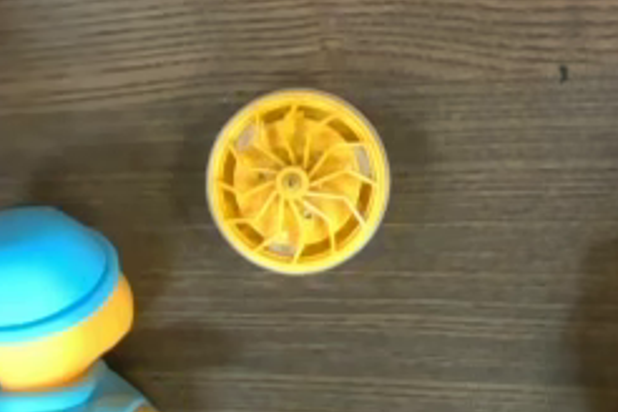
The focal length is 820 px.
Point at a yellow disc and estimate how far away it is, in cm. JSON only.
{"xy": [295, 159], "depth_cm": 22.8}
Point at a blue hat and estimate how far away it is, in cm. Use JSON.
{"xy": [28, 267], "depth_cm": 21.7}
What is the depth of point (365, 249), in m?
0.254
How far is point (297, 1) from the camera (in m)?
0.245
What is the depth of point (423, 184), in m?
0.249
